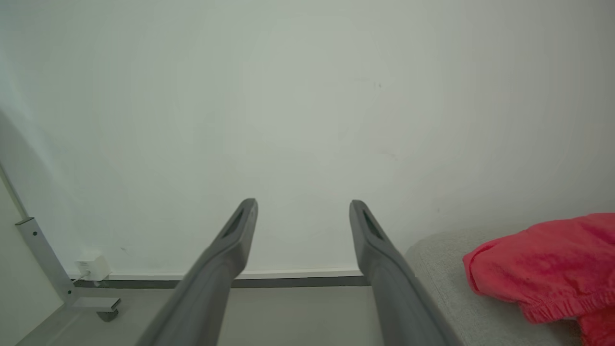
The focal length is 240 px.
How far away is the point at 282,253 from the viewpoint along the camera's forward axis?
0.753 m

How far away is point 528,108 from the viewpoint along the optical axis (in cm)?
51.9

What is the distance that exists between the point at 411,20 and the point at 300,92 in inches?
10.96

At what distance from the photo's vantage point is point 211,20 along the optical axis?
0.529m

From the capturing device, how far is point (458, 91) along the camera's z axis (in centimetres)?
52.5

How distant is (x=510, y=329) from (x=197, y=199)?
0.732 meters

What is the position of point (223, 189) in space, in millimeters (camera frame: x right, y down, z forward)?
(-243, -6, 688)

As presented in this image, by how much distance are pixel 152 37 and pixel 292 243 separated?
656mm

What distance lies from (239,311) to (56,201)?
742mm

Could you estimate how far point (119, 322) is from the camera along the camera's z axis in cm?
74.2

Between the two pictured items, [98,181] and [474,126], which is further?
[98,181]

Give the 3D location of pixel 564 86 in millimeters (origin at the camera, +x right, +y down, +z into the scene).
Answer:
(577, -234, 491)

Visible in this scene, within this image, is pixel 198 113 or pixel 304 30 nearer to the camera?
pixel 304 30

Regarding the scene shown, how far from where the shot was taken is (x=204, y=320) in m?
0.061

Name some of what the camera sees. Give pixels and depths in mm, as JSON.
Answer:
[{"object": "white plug box", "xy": [93, 264], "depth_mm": 811}, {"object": "red garment", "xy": [542, 266], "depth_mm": 224}]

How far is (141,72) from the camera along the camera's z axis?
0.590 metres

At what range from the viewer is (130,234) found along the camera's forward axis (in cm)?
79.2

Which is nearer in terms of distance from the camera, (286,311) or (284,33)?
(284,33)
